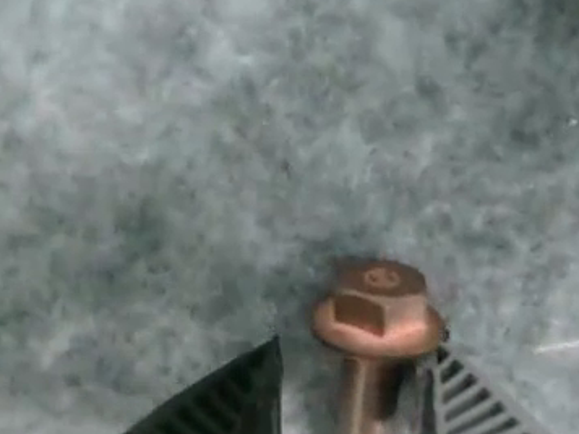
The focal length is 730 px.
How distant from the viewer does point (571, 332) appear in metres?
0.116

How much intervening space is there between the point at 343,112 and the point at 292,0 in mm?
17

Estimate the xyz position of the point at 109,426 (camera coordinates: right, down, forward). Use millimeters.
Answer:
(-32, 37, 128)

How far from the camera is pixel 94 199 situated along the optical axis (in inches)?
4.53

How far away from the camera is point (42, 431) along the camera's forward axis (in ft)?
0.423

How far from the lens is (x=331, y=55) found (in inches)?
4.18

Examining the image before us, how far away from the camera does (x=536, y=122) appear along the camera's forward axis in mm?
107

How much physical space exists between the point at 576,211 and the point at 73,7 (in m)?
0.080

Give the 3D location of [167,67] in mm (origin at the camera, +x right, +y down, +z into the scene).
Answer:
(-18, -22, 108)

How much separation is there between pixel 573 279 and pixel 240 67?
0.061m

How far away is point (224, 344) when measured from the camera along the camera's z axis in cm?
12.2

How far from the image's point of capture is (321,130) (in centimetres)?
10.9

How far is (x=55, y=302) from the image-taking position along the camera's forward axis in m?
0.121

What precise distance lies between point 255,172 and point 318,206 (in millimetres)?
11

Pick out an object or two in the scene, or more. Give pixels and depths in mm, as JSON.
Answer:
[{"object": "copper bolt", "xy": [365, 431], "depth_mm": 114}]
